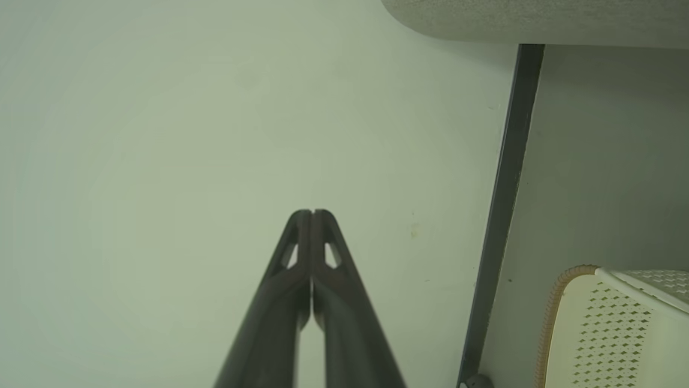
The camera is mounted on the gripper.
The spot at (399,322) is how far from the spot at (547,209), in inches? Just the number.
15.5
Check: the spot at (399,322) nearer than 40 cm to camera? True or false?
false
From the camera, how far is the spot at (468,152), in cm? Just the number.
70.4
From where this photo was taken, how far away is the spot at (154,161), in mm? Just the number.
600
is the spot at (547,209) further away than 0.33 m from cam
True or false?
true
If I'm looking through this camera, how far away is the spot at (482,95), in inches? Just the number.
26.2
